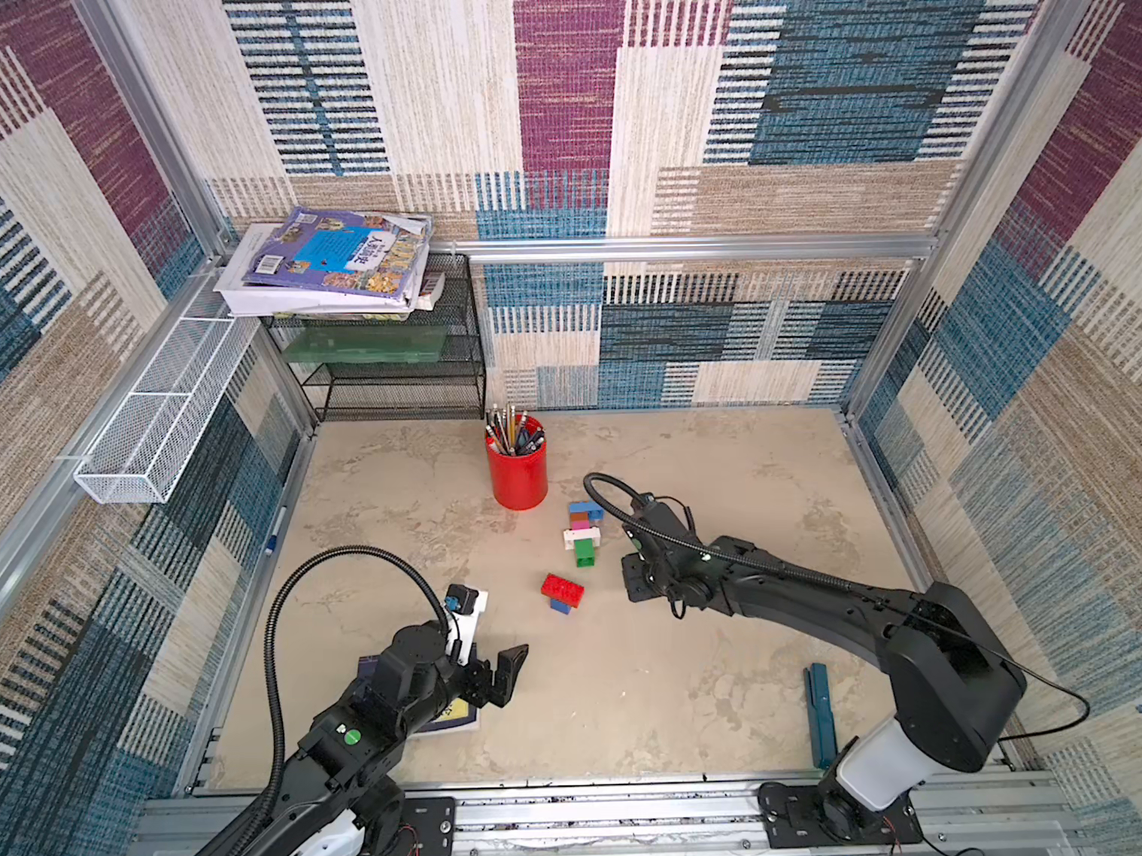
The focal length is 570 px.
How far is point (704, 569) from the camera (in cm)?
63.4
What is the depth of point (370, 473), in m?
1.149
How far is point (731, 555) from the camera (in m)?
0.638
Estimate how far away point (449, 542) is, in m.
1.035
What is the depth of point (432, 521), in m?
1.062
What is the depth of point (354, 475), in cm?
114.5
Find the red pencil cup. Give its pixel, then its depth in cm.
(520, 483), 103.1 cm
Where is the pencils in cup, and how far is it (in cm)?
(509, 432), 102.5 cm
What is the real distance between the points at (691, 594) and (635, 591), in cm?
17.1
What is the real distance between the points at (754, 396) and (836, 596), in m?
0.801
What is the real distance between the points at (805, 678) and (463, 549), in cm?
59.5
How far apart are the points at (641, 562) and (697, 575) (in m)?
0.178
